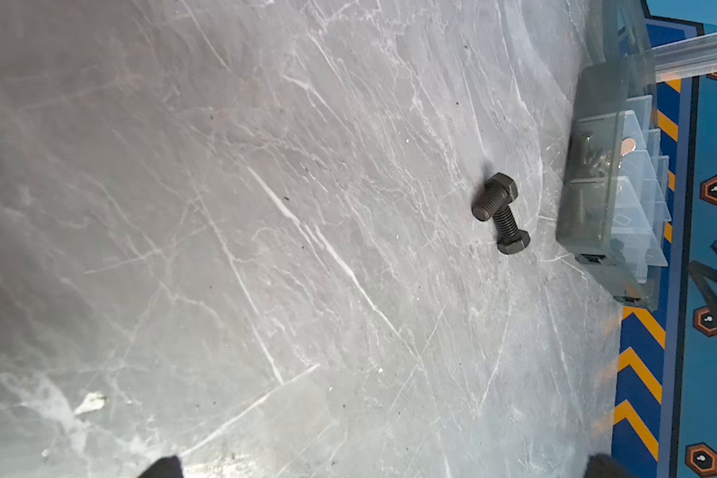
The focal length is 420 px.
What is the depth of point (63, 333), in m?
0.124
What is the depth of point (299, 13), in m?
0.182
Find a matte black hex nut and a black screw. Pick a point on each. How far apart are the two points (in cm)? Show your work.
Matte black hex nut: pixel (513, 245), depth ~ 32.3 cm
Black screw: pixel (489, 207), depth ~ 29.2 cm
Gap across the image ~ 3.7 cm
Depth gap = 32.3 - 29.2 = 3.1 cm
Total distance = sqrt(gap across the image**2 + depth gap**2) = sqrt(3.7**2 + 3.1**2) = 4.8 cm
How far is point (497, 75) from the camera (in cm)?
31.8
